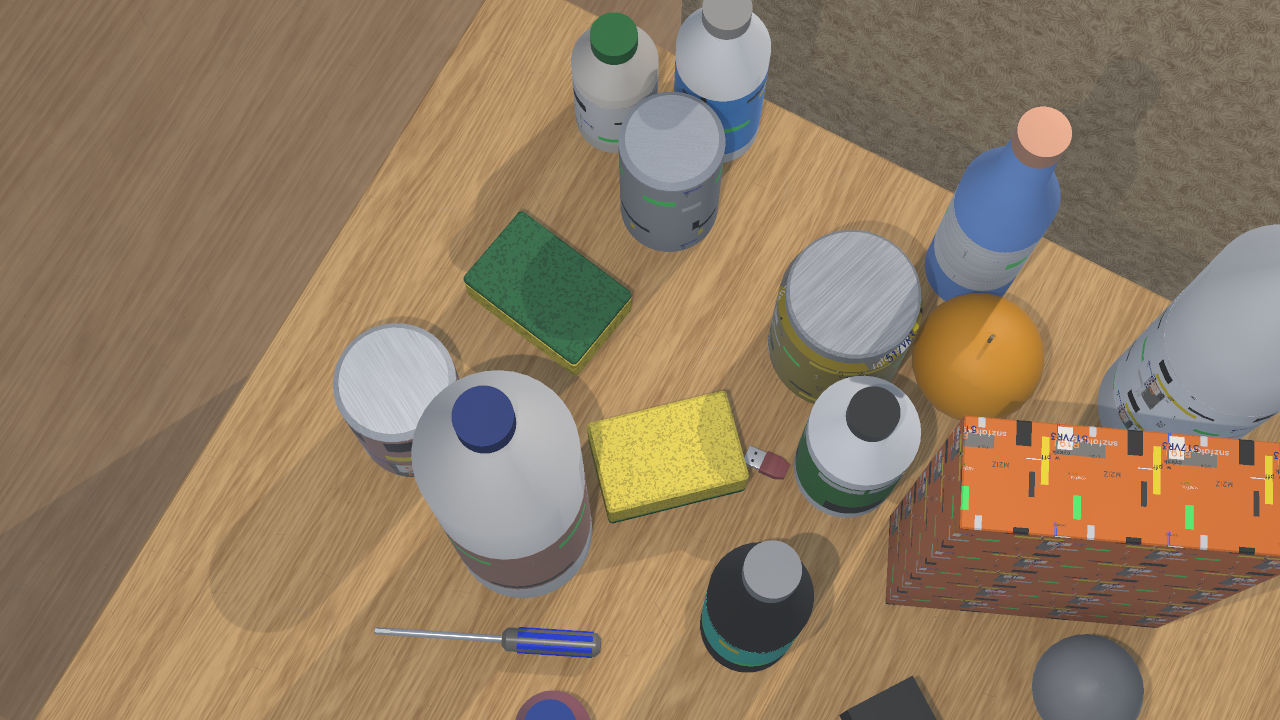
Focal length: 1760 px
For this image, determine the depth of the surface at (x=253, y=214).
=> approx. 213.3 centimeters
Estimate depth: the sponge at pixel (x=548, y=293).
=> approx. 114.6 centimeters
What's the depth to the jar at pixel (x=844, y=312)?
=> approx. 105.7 centimeters
